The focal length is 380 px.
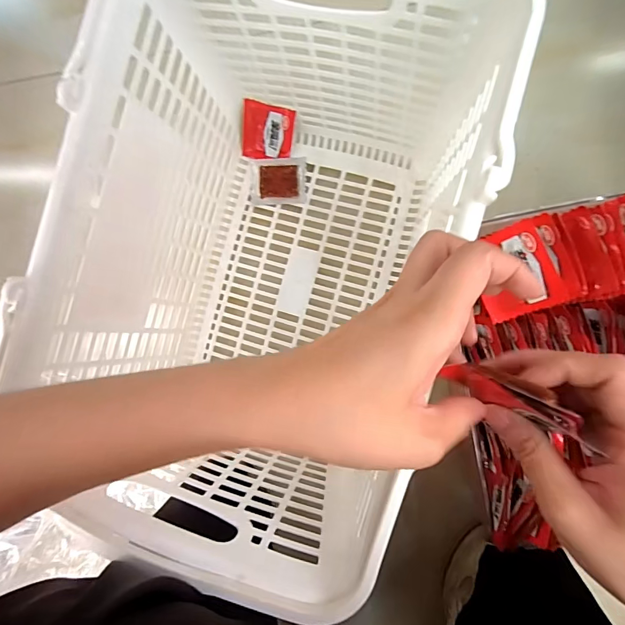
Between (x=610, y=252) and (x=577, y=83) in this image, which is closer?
(x=610, y=252)

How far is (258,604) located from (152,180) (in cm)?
36.0

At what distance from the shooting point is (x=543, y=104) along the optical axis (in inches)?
21.46

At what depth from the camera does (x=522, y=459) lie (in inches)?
7.64

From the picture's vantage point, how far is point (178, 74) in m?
0.36

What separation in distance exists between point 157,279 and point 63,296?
0.11 meters

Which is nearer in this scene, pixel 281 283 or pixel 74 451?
pixel 74 451

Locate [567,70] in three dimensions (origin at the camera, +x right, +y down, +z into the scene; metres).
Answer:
(0.347, -0.331, 0.521)

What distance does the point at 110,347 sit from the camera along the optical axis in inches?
14.86

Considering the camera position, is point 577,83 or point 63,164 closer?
point 63,164

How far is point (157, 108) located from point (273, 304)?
23.8cm

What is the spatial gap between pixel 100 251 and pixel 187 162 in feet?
0.45

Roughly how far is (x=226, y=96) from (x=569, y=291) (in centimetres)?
39.3

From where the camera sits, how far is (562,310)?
0.33 metres

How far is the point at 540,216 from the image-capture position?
303 millimetres

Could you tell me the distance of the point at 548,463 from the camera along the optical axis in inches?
7.34

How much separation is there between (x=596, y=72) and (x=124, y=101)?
1.899ft

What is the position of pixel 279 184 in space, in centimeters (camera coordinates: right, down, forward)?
(-4.1, -16.1, 47.9)

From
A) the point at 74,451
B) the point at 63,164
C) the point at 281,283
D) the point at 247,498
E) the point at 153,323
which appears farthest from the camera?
the point at 281,283

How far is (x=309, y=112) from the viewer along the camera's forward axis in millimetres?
431

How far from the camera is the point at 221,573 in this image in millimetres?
256

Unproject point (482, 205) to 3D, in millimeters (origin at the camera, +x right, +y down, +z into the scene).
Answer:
(106, -67, 238)

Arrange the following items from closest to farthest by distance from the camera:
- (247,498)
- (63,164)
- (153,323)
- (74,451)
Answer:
(74,451) → (63,164) → (247,498) → (153,323)
